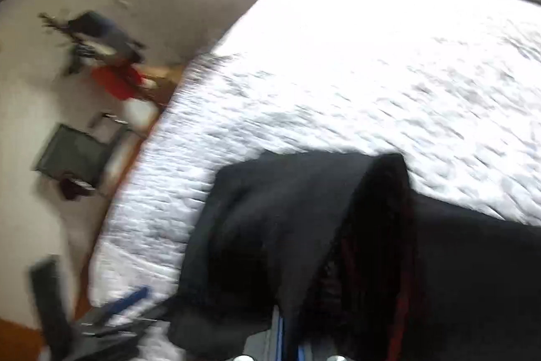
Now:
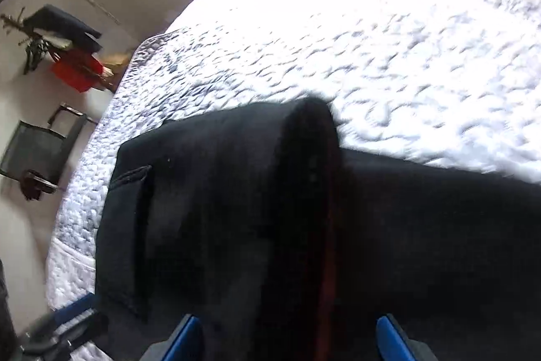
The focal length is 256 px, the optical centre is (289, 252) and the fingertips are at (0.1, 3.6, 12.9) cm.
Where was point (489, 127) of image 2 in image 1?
[523, 179]
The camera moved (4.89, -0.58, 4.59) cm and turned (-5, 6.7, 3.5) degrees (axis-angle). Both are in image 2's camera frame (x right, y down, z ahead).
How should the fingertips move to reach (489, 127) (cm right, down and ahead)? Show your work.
Match in image 1: (523, 179)
Lens distortion: too large to triangulate
Depth ≈ 11.9 cm
Right of the camera ≈ 13.7 cm
Down from the camera ≈ -8.5 cm
From the fingertips = (right, down, depth) − fingertips = (13.7, -8.5, 11.9) − (0.1, 3.6, 12.9) = (13.6, -12.1, -1.0) cm
Between the fingers? no
